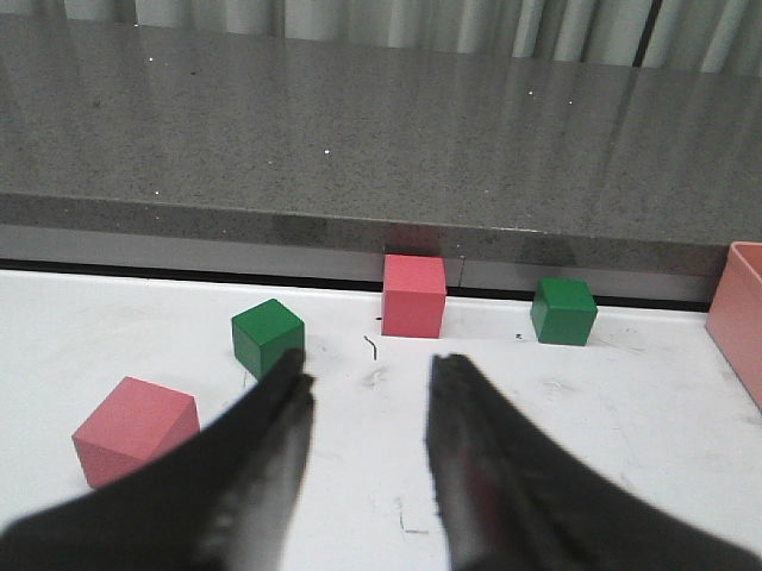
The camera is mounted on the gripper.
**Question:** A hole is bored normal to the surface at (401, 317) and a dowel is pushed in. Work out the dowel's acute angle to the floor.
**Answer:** Around 3°.

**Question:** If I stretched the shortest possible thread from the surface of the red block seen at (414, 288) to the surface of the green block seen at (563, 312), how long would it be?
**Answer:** Around 9.9cm.

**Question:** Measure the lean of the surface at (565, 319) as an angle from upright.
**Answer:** Around 1°.

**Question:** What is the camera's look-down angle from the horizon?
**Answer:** Around 38°.

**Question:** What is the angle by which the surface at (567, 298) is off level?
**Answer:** Around 2°.

